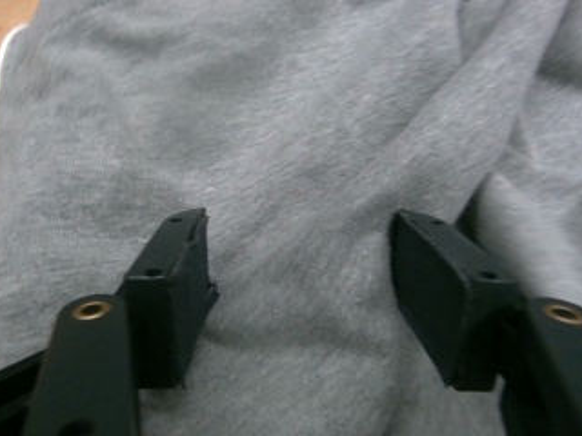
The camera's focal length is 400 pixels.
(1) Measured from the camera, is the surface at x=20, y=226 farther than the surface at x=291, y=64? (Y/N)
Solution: N.
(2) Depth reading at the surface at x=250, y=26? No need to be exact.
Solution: 6 in.
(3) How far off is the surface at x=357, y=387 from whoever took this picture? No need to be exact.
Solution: 3 in.
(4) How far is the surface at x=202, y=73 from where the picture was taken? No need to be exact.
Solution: 6 in.
